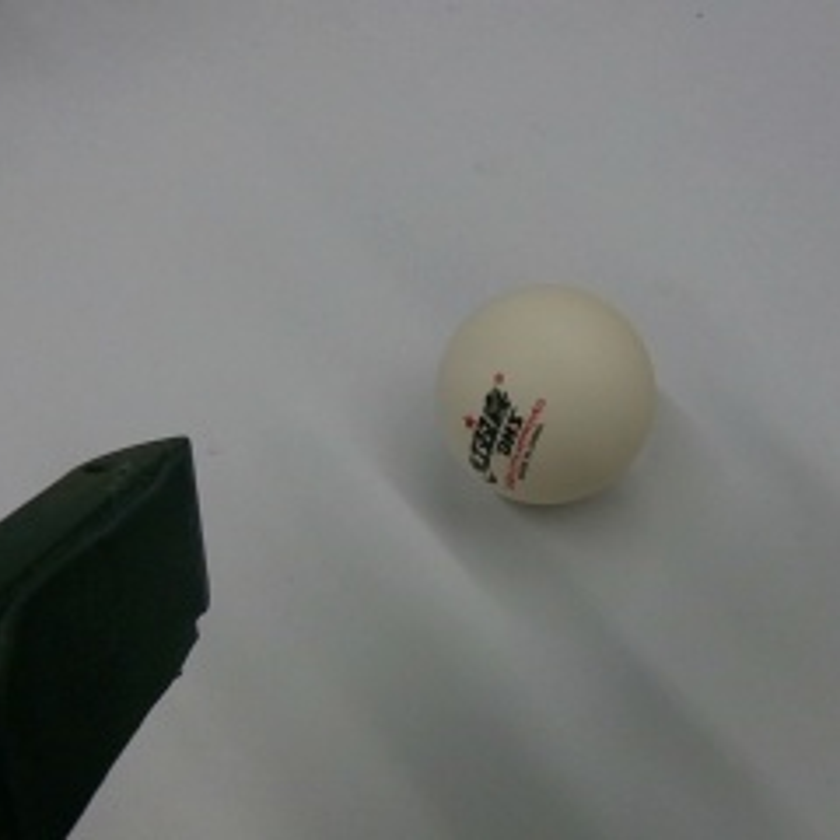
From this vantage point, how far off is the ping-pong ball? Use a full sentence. In this image, the depth of the ping-pong ball is roughly 12.2cm.
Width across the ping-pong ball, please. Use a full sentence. The ping-pong ball is roughly 3.7cm across.
